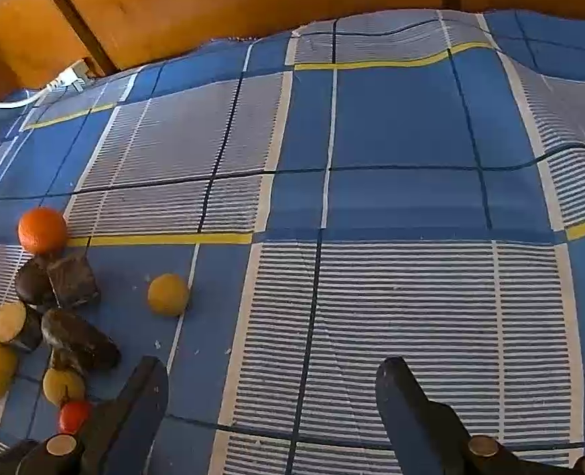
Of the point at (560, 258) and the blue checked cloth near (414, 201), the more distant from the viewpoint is the blue checked cloth near (414, 201).
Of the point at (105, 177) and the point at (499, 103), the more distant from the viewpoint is the point at (105, 177).
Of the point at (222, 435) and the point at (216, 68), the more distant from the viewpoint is the point at (216, 68).
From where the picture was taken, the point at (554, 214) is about 196 millimetres away.
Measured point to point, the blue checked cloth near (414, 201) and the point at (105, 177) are 241 millimetres apart.
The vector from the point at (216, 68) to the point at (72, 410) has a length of 298 millimetres.
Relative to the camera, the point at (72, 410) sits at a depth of 186 millimetres.
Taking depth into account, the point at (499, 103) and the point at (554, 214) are 84 millimetres apart.
